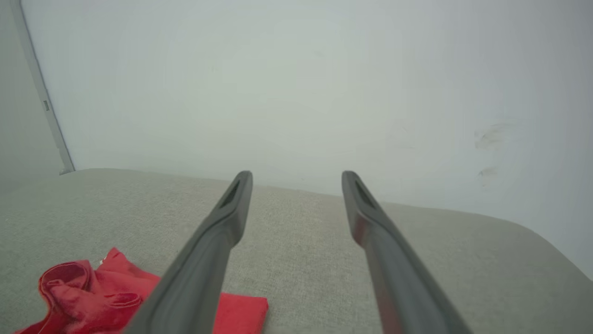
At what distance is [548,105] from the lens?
0.48 metres

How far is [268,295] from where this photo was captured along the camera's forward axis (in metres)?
0.25

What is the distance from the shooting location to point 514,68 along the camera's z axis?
0.48 metres

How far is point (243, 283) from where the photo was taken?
0.26 metres

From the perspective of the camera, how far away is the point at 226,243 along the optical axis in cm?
7.6

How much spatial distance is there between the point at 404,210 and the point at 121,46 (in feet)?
3.00

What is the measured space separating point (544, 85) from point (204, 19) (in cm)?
83.4

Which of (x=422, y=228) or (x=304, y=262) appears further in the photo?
(x=422, y=228)

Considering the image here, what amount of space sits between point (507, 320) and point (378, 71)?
506 mm

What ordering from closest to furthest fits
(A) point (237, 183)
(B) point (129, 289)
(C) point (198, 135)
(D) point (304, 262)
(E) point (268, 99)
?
1. (A) point (237, 183)
2. (B) point (129, 289)
3. (D) point (304, 262)
4. (E) point (268, 99)
5. (C) point (198, 135)

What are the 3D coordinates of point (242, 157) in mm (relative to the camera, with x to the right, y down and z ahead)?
(-163, -22, 712)

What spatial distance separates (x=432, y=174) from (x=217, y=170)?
0.64 meters

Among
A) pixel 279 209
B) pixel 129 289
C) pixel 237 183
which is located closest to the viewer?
pixel 237 183

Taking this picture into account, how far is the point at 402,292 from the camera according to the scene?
6.1 cm

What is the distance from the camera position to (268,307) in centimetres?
23.7

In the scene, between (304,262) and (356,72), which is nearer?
(304,262)

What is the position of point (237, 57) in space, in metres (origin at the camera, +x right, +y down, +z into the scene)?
(-0.155, -0.288, 0.615)

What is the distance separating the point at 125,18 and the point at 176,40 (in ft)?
0.60

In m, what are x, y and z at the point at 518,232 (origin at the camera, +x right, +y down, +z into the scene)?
(0.386, 0.118, 0.377)

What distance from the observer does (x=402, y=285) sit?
0.202 feet

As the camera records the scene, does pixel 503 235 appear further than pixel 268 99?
No

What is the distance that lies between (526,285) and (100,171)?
2.955 feet

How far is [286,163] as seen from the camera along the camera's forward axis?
0.69 m
